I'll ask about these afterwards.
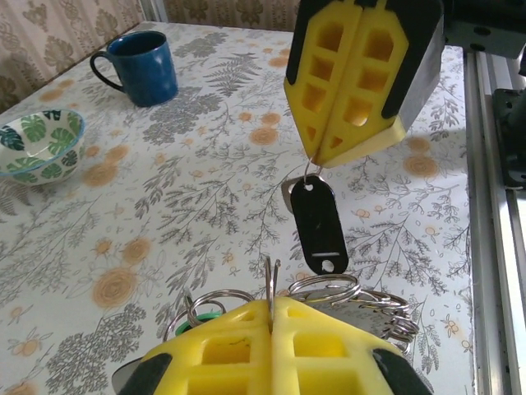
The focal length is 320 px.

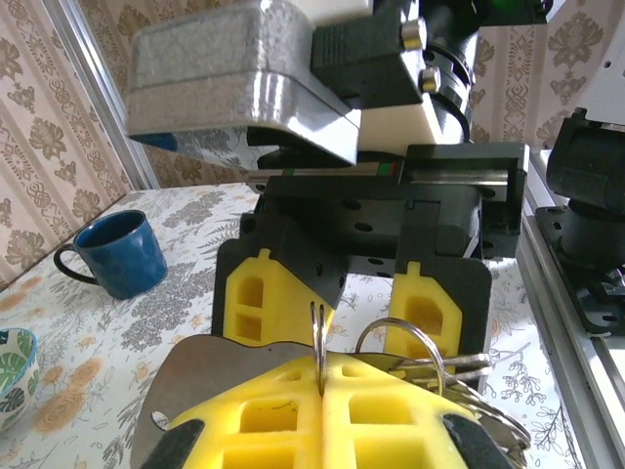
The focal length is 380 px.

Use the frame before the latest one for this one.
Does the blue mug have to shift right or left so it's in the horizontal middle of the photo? right
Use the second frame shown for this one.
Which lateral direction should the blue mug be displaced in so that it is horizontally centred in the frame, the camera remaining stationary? right
